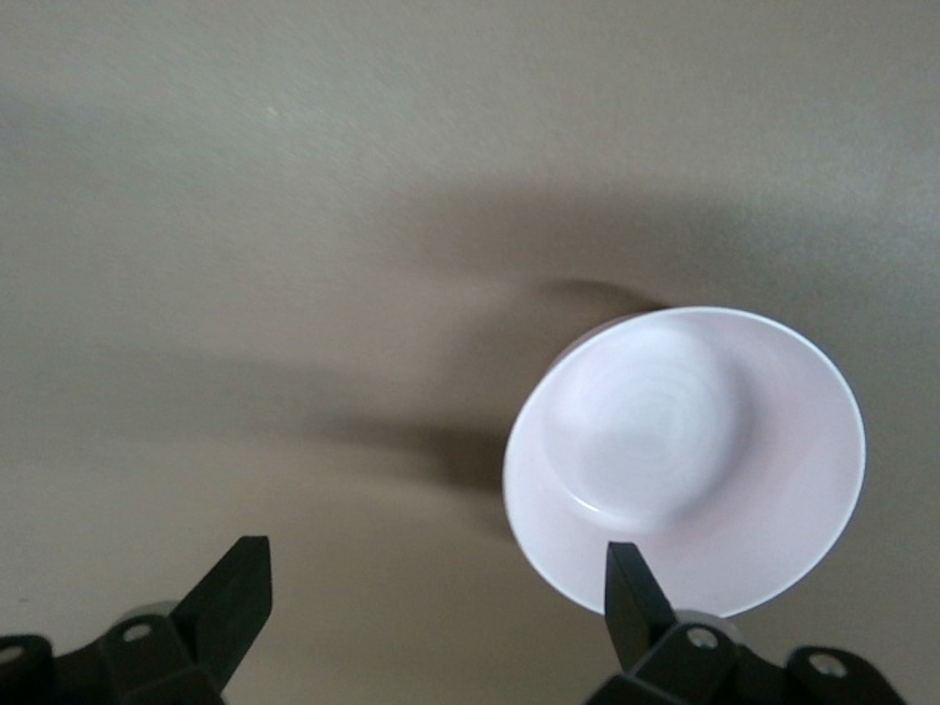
> What does the arm have to do, in the gripper's frame, to bring its fingertips to the white cup?
(A) right by 10 cm, up by 2 cm and forward by 7 cm
(B) left by 10 cm, down by 2 cm and forward by 7 cm
(C) left by 10 cm, up by 2 cm and forward by 7 cm
(D) right by 10 cm, down by 2 cm and forward by 7 cm
(A) right by 10 cm, up by 2 cm and forward by 7 cm
